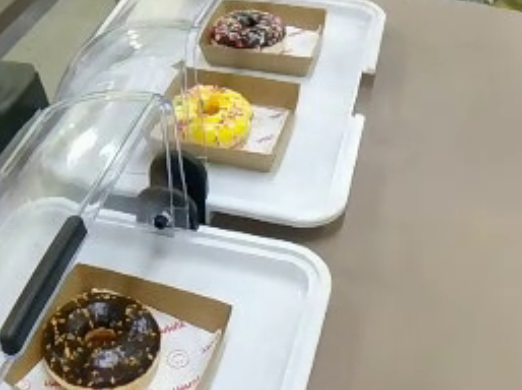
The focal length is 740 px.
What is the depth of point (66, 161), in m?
0.478
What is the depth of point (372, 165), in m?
0.738
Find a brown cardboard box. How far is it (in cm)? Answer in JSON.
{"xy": [196, 309], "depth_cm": 59.3}
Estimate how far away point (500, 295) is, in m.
0.613
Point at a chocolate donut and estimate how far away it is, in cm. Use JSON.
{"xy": [102, 340], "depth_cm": 56.3}
